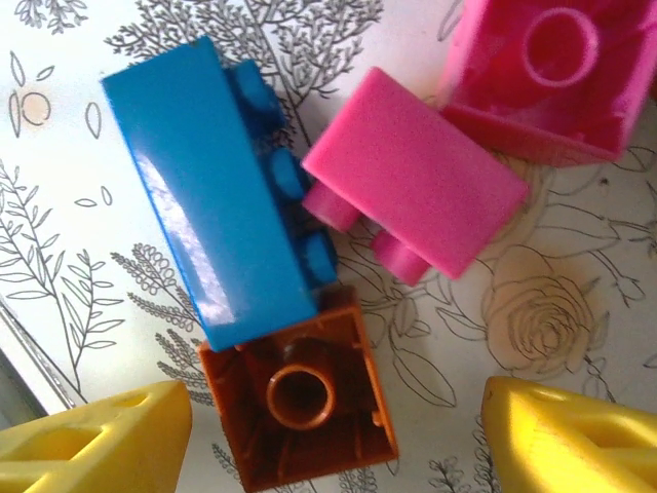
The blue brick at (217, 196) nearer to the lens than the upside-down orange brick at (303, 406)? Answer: Yes
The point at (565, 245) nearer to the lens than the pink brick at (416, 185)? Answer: No
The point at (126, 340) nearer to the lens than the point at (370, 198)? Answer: No
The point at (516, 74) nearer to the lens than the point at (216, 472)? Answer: Yes
